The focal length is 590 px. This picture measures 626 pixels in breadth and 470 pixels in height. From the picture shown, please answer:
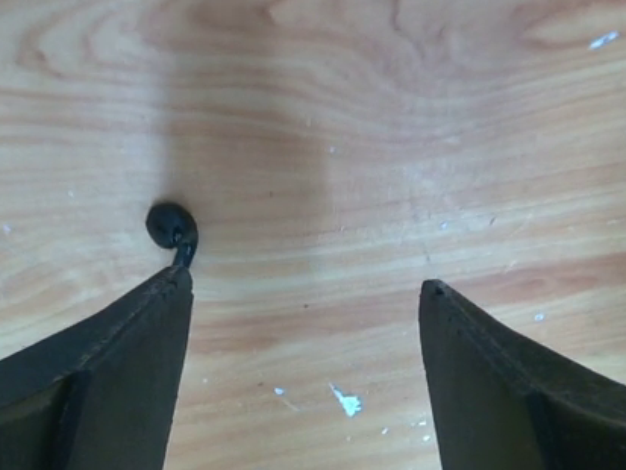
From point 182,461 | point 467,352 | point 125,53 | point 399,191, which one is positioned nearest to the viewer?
point 467,352

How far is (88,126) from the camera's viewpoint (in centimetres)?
18.7

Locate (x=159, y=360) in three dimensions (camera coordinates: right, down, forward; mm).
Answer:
(-32, 26, 123)

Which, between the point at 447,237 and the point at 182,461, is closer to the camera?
the point at 447,237

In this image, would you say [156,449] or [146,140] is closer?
[156,449]

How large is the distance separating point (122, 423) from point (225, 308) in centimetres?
11.6

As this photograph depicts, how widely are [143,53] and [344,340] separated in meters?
0.124

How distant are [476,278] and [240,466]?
0.121 meters

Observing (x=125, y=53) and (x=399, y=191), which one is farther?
(x=399, y=191)

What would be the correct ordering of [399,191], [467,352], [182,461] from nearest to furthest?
[467,352] < [399,191] < [182,461]

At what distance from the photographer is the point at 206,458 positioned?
0.239m

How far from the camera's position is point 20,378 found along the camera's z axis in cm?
7.8

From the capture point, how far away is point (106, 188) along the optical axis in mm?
195

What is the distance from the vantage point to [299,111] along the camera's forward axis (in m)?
0.192

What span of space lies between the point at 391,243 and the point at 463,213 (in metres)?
0.027

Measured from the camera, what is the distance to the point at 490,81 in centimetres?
19.5

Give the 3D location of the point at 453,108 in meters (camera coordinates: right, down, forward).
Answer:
(0.047, -0.042, 0.197)

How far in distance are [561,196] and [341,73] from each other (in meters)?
0.092

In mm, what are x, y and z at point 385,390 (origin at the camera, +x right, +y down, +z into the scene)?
(29, 61, 236)

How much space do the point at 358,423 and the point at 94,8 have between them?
0.179 metres

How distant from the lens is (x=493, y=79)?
19.5cm

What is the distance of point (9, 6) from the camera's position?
17.2cm

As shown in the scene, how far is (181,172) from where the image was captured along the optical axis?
7.70 inches
